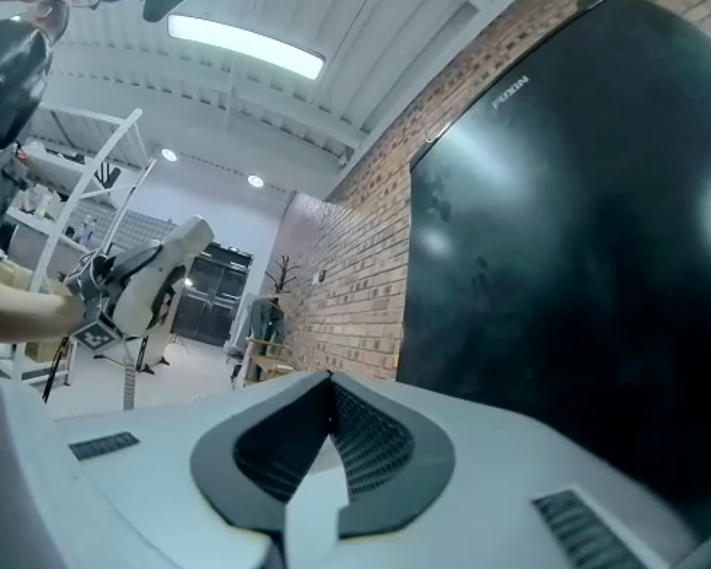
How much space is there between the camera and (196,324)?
5.204 meters

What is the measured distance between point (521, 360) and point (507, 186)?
0.499 feet

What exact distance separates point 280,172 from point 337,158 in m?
0.667

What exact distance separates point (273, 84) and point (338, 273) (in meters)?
1.879

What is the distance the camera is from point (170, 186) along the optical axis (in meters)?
4.036

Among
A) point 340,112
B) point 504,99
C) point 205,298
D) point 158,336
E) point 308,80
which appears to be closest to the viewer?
point 504,99

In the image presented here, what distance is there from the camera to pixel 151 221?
1.999 metres

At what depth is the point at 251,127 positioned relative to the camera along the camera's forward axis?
184.3cm

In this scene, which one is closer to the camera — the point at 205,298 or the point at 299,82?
the point at 299,82

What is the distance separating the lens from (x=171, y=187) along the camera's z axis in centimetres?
405.7

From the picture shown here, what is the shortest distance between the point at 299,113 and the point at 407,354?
224.1 centimetres

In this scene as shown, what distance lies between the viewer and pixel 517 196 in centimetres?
16.3

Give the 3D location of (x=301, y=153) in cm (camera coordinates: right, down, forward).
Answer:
(-57.7, -142.3, 208.6)

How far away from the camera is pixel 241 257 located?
5832 millimetres

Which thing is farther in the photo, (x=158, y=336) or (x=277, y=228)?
(x=277, y=228)

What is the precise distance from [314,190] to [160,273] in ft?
8.007

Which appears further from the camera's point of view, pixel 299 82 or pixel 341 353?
pixel 299 82

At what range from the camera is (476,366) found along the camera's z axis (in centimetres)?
17.1

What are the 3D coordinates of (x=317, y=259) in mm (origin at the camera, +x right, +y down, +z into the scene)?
(-368, -242, 2062)

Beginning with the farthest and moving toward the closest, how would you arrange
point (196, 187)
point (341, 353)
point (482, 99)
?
point (196, 187), point (341, 353), point (482, 99)

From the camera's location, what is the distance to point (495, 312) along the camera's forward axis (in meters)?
0.169

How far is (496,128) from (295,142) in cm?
246.0

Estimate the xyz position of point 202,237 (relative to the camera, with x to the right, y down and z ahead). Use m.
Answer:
(-0.238, -0.071, 0.290)
